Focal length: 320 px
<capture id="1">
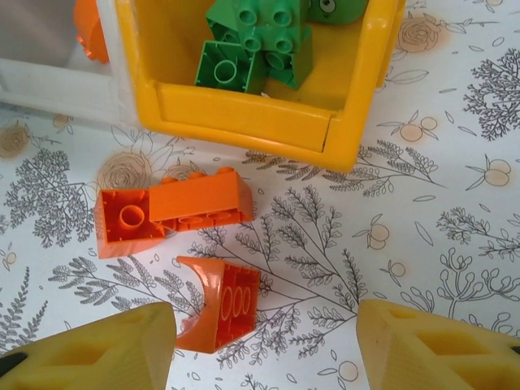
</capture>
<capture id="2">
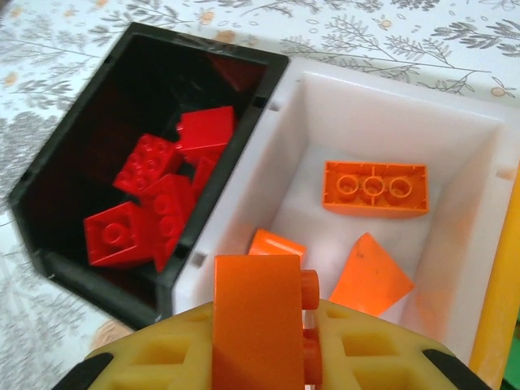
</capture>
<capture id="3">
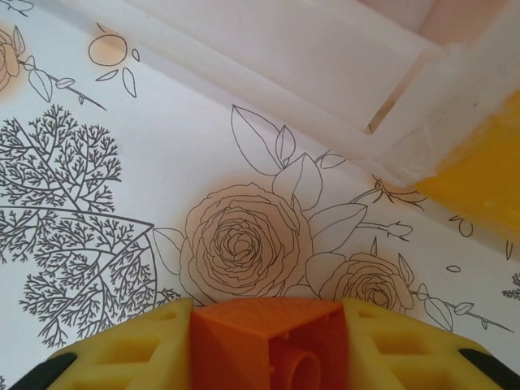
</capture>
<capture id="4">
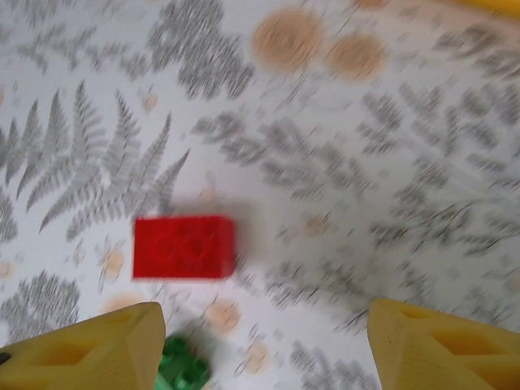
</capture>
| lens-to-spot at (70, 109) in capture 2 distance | 0.20 m |
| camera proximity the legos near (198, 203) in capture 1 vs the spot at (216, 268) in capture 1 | the spot at (216, 268) in capture 1 |
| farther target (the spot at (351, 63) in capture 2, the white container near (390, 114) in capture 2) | the spot at (351, 63) in capture 2 |
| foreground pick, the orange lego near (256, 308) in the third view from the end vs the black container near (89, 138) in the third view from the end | the orange lego |
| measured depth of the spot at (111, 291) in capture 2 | 0.19 m |
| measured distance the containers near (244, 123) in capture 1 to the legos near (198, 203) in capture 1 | 0.05 m |
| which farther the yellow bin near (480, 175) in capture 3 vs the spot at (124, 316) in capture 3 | the spot at (124, 316) in capture 3 |
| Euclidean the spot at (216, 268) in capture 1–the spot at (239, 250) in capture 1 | 0.06 m |
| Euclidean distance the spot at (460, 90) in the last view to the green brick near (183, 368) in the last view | 0.20 m |
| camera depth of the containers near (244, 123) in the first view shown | 0.16 m |
